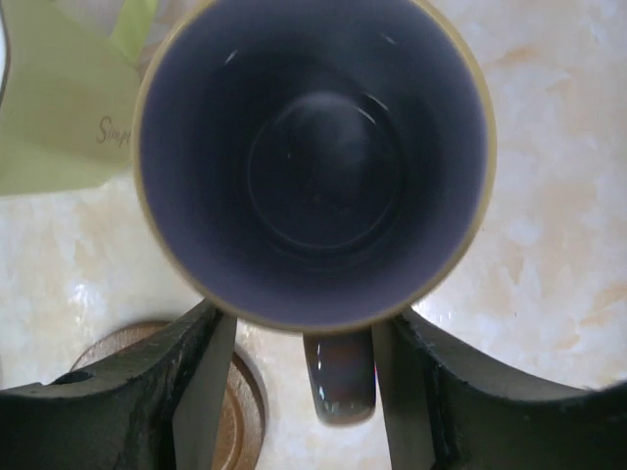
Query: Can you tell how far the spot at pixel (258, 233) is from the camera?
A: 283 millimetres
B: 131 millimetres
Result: B
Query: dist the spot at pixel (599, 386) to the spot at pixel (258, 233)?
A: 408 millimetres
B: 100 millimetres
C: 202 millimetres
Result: C
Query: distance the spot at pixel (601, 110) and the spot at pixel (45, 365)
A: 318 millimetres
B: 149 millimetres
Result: A
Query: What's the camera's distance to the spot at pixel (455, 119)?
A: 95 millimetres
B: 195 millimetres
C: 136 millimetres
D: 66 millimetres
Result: A
